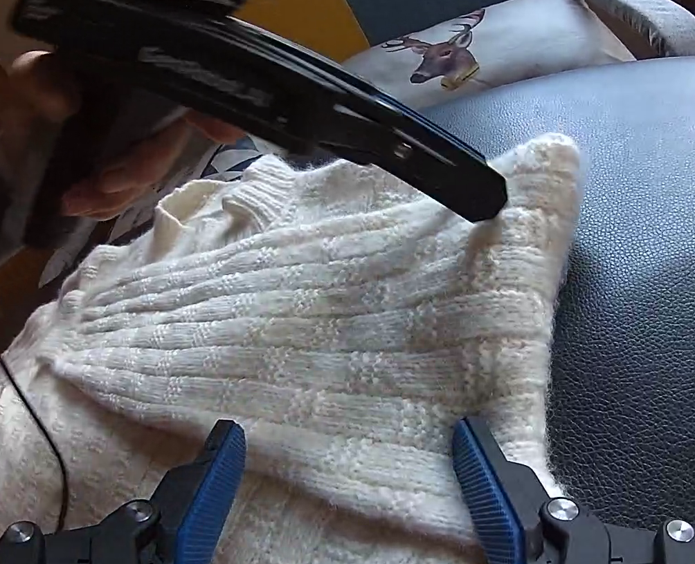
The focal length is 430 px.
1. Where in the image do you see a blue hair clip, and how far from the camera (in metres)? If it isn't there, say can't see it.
can't see it
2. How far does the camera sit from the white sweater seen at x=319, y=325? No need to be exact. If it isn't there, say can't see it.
It's 0.16 m away.
